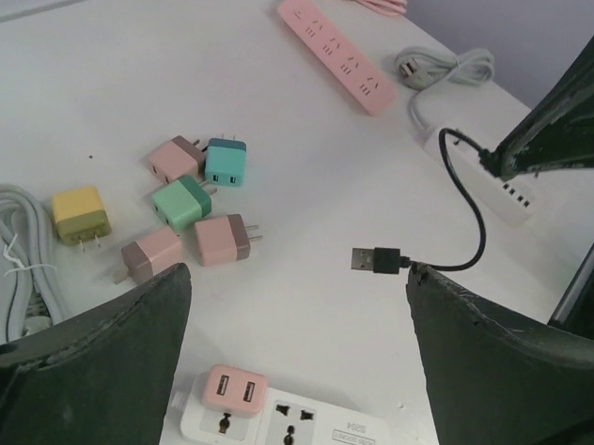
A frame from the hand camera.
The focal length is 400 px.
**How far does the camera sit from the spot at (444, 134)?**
Approx. 50.8 cm

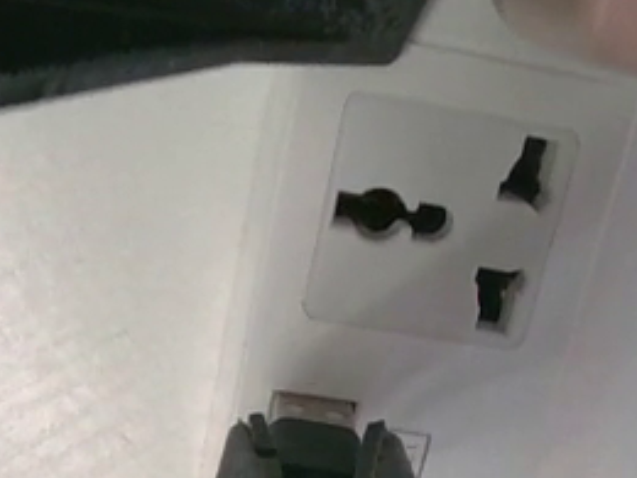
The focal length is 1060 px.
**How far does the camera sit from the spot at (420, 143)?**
Approx. 14.9 cm

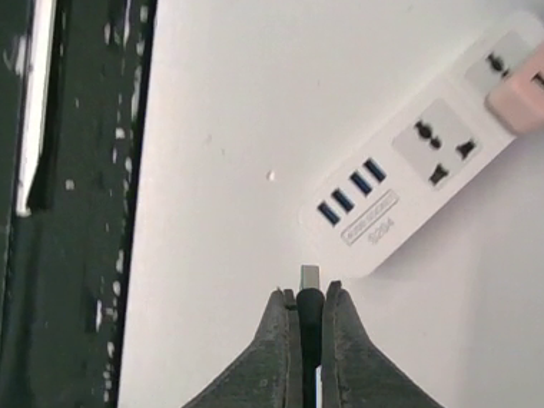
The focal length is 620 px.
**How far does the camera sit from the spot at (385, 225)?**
Approx. 30.4 cm

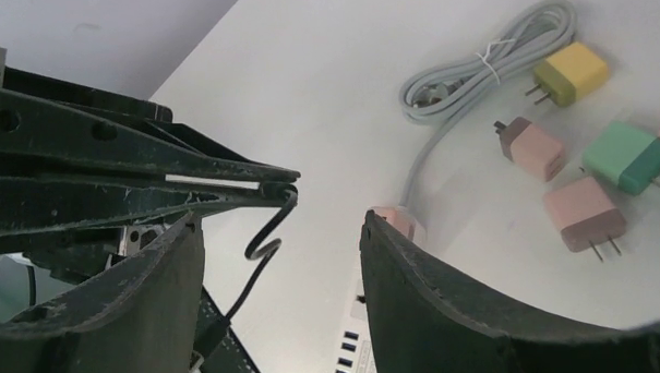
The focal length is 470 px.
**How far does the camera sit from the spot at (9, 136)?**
Approx. 15.2 cm

